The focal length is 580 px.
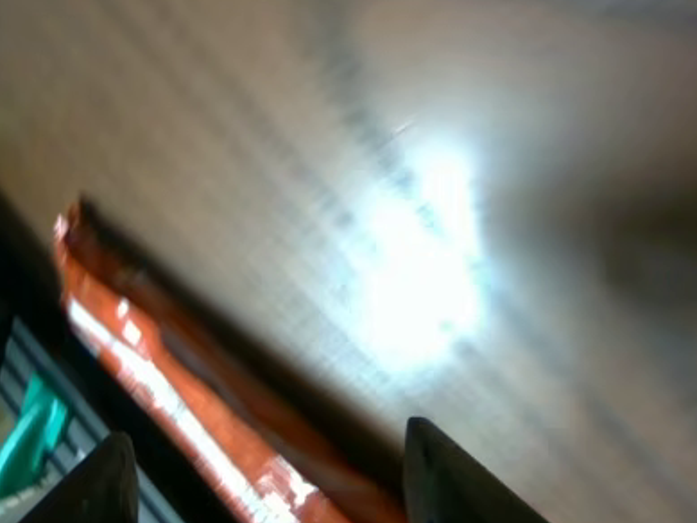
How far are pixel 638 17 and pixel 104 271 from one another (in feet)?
0.559

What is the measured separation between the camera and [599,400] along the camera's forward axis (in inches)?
5.37

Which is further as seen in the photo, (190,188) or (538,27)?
(190,188)

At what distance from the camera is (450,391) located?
0.505 ft

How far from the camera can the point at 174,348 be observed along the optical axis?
0.184 m

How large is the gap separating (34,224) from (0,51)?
70 mm

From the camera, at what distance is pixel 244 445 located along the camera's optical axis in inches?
6.80

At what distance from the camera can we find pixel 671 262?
122 mm

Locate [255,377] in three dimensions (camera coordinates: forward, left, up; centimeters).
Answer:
(18.6, 3.0, -3.7)

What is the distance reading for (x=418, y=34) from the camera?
0.435ft

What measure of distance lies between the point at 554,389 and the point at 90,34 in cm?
17.3

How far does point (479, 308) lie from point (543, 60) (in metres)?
0.056

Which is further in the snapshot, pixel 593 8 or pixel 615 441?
pixel 615 441

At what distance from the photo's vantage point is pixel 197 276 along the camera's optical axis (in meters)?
0.188

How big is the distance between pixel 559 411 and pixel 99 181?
162 mm

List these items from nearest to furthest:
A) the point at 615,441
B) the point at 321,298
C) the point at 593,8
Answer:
the point at 593,8
the point at 615,441
the point at 321,298

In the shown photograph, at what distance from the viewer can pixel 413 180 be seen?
143 millimetres

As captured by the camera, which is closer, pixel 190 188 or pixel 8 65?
pixel 190 188

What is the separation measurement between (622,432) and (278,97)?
0.113 m

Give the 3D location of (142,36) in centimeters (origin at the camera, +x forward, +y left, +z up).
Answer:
(17.1, 6.3, 6.9)

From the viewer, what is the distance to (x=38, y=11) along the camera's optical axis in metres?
0.192

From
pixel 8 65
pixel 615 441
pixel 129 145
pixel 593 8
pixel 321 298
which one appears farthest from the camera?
pixel 8 65

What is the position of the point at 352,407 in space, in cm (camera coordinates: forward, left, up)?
(17.1, -0.1, -4.2)
